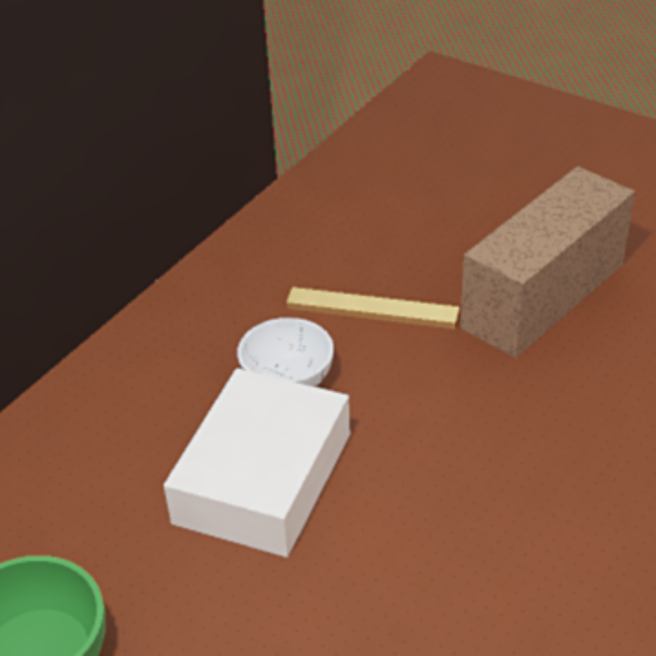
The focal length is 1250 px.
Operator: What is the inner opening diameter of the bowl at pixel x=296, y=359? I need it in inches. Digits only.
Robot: 3.1
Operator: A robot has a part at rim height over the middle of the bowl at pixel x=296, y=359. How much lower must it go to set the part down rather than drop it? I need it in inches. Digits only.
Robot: 1.3
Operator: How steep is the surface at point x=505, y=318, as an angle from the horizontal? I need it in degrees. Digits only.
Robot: 90
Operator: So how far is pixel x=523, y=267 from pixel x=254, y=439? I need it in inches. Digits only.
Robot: 11.2
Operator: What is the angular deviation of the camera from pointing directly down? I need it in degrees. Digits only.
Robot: 49
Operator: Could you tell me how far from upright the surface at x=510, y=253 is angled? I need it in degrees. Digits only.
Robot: 90
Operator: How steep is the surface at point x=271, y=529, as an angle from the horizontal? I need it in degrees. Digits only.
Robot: 90
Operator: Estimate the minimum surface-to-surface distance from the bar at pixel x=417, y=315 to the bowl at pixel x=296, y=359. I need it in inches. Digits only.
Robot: 2.3
